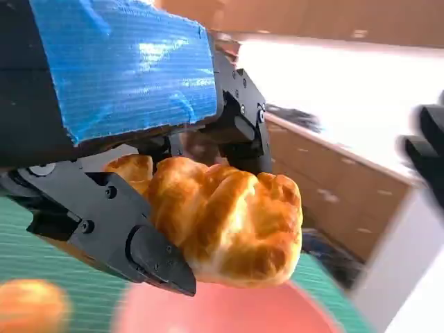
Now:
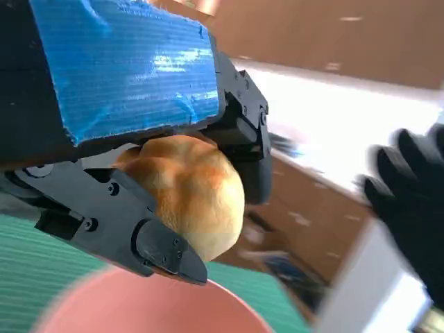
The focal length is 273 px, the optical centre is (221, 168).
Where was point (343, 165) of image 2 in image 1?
[372, 138]
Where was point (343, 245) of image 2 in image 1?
[375, 220]
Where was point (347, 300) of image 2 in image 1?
[384, 275]
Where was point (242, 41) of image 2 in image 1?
[259, 14]
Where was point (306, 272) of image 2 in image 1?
[337, 248]
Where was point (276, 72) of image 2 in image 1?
[297, 45]
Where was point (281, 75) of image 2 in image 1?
[302, 47]
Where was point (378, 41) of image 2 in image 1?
out of view
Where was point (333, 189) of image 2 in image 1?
[363, 164]
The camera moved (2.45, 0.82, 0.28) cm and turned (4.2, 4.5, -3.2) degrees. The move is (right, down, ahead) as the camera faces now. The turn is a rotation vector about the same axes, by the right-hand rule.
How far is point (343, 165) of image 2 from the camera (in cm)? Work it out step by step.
In image 1: (372, 138)
Lens distortion: small
Corrected for the turn = (372, 138) rotated by (-4.2, -4.5, 3.2) degrees = (345, 166)
Parallax in x = 345 - 343 = 2 px, too small to triangulate
Estimated depth ≈ 198.6 cm
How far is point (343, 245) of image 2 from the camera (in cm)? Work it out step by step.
In image 1: (375, 220)
Lens distortion: small
Corrected for the turn = (375, 220) rotated by (-4.2, -4.5, 3.2) degrees = (347, 246)
Parallax in x = 347 - 343 = 4 px, too small to triangulate
Estimated depth ≈ 154.3 cm
